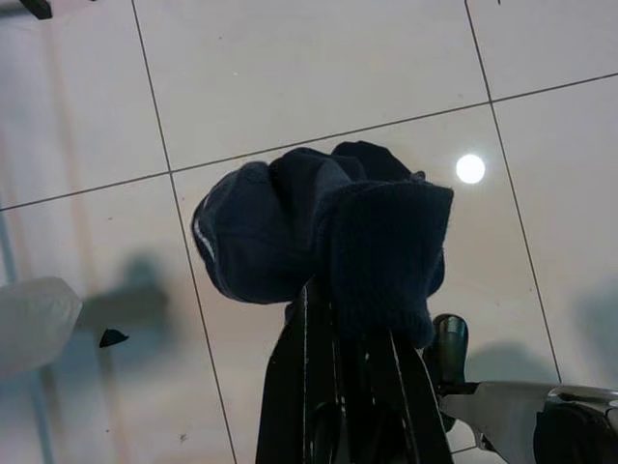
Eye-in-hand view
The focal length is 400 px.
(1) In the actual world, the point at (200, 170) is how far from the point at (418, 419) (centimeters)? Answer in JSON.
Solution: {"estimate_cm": 67.7}
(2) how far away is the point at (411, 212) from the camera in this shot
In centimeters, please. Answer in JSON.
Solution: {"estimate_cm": 8.0}
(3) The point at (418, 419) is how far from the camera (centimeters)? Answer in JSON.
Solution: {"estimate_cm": 6.3}
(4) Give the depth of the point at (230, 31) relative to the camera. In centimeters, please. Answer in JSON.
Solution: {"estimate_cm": 69.0}
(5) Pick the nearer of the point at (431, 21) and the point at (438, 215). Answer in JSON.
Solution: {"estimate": "point at (438, 215)"}
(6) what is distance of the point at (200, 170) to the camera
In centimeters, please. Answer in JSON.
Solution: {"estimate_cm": 69.0}
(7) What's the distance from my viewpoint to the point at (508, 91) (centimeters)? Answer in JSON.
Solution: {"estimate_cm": 69.2}
